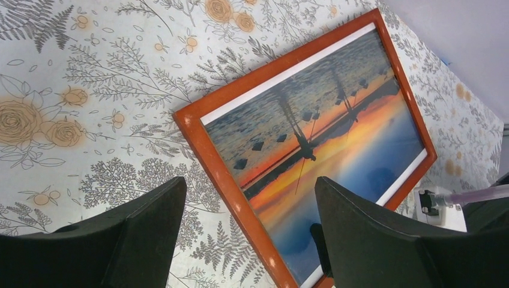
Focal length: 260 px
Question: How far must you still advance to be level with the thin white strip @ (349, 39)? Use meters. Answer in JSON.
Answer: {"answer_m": 0.350}

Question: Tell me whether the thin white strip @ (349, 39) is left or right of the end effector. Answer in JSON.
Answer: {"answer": "right"}

